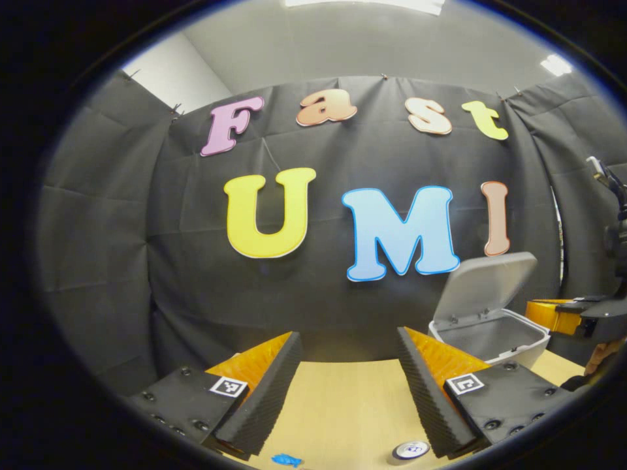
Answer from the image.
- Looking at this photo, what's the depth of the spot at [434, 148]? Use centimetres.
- 59.3 centimetres
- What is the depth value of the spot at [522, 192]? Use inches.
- 19.9 inches
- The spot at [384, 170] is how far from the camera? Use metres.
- 0.631 metres
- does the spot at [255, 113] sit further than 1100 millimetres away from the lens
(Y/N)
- N
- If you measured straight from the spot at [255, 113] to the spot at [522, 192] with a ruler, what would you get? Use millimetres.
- 1194 millimetres
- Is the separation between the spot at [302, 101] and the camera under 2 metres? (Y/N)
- Y
